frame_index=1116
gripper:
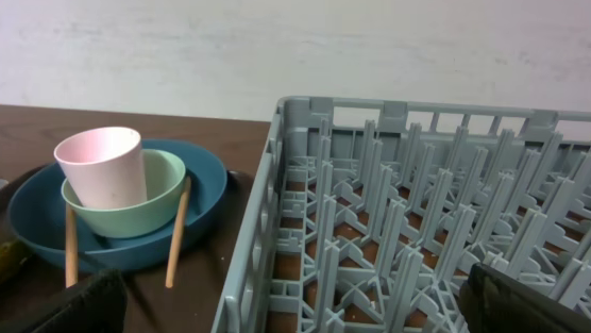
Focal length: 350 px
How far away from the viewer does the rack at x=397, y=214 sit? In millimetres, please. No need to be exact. 267 mm
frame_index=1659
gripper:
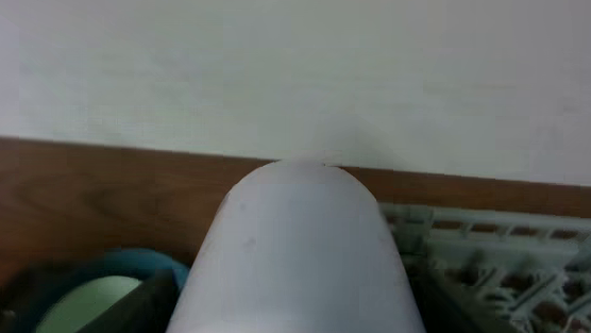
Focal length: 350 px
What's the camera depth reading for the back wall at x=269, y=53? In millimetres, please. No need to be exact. 422 mm
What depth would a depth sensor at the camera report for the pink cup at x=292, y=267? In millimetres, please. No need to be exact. 74 mm
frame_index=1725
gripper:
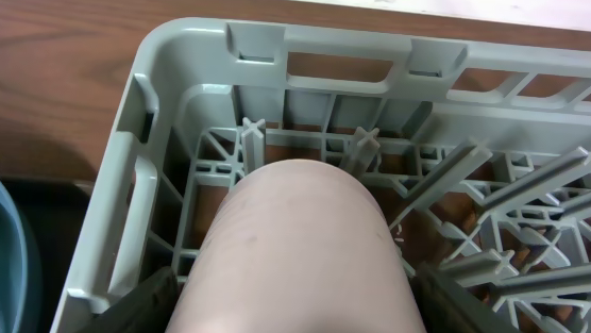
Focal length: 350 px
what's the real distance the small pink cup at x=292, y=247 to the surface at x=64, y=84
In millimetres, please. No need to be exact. 279 mm
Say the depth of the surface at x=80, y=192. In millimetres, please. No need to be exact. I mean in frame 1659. 508 mm
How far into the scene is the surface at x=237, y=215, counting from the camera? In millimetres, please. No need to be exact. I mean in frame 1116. 388 mm
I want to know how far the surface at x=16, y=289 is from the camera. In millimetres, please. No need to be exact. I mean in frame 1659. 390 mm
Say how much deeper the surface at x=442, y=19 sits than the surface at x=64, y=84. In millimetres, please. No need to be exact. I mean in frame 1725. 64 mm
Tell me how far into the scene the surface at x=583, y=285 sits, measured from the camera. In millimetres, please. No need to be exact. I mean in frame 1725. 158 mm
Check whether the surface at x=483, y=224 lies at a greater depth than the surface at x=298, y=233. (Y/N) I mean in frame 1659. Y
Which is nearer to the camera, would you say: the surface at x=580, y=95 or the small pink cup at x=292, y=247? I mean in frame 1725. the small pink cup at x=292, y=247
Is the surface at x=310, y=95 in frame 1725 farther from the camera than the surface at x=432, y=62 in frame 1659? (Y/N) N
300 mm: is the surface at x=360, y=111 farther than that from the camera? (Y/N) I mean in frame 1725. N
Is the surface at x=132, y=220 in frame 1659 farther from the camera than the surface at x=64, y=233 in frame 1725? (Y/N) Y
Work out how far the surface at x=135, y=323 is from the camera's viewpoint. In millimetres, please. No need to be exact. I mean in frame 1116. 265 mm
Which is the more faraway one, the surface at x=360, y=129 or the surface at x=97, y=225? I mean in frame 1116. the surface at x=360, y=129
